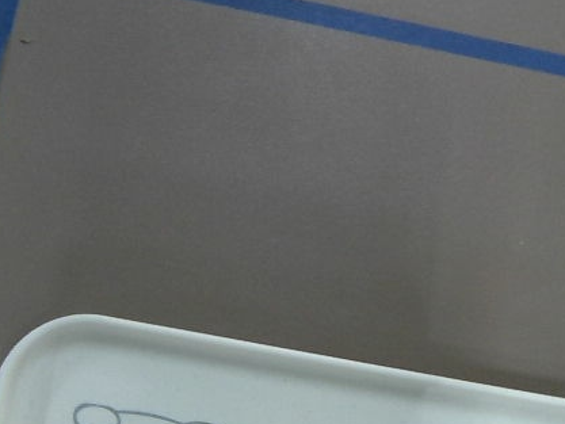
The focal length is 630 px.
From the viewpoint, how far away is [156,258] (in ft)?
0.848

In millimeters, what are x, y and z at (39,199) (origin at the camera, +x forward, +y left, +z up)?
(257, 100, 5)

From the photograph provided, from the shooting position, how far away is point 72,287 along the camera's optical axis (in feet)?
0.831

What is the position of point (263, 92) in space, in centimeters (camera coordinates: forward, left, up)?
(27.3, 0.8, 5.1)

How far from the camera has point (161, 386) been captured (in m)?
0.248

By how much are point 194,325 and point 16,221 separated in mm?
84

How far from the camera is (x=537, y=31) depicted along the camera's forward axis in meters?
0.290

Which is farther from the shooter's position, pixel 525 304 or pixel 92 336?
pixel 525 304

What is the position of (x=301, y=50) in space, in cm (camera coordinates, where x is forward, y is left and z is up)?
(27.7, -0.8, 7.0)

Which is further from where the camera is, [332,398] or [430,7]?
[430,7]

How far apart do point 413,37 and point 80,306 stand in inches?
7.30

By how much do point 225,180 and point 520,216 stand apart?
0.131 metres

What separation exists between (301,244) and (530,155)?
111mm

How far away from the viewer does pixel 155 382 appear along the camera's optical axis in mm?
248

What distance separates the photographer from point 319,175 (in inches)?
10.66

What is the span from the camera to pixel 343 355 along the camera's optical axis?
0.858ft

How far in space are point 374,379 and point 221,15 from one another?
0.169 meters

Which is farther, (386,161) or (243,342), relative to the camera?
(386,161)

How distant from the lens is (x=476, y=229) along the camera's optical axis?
0.275 m

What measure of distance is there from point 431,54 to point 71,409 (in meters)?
0.215

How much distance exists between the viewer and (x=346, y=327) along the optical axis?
263 mm
